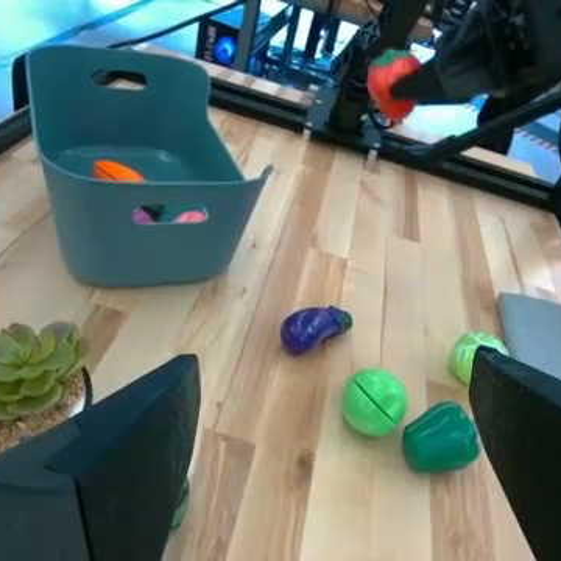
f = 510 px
Q: Should the robot shift its gripper right or left to close the space between the gripper and the round lime-green toy located at (376, 398)?
A: right
Q: Toward the dark green toy pepper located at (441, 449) in the image: is the purple eggplant toy located at (314, 324) moved up or down?
A: down
Q: Quick check: is the dark green toy pepper left or right of the hand in the frame?
A: right
Q: To bring the purple eggplant toy located at (314, 324) to the dark green toy pepper, is the motion to the right or to the left in the image?
A: right
